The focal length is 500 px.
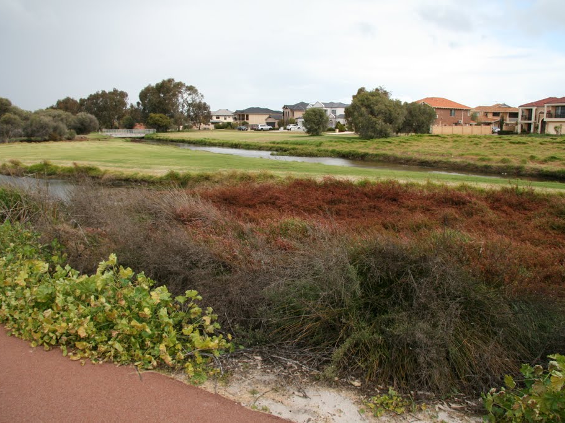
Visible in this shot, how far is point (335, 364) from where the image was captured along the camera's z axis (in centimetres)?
478

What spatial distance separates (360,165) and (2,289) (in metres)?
34.2

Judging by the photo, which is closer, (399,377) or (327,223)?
(399,377)

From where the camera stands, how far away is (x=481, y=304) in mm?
5122

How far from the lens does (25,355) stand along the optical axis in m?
5.06

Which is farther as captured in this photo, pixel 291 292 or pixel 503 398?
pixel 291 292

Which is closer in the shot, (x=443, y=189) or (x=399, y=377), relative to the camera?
(x=399, y=377)

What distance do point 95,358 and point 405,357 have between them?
3016 mm

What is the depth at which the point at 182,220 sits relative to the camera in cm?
993

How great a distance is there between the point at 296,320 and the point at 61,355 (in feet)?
7.95

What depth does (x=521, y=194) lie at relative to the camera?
14162 mm

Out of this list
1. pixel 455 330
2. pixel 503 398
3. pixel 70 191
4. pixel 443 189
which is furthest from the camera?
pixel 443 189

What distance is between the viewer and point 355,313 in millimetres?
5276

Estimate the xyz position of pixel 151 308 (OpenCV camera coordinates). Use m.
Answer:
(-1.38, 1.02, 5.31)

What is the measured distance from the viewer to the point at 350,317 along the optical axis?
17.2 feet

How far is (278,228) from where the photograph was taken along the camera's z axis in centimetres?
883

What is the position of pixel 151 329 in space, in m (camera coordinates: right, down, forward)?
(-1.32, 1.19, 5.06)

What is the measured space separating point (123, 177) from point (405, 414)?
83.0ft

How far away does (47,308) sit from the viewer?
227 inches

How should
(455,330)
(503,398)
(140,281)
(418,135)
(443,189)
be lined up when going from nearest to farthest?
(503,398) < (455,330) < (140,281) < (443,189) < (418,135)

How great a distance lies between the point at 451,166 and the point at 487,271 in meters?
35.0

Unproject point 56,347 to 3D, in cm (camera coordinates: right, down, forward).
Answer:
(-236, 142, 524)

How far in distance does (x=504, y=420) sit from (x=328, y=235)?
3.84 m
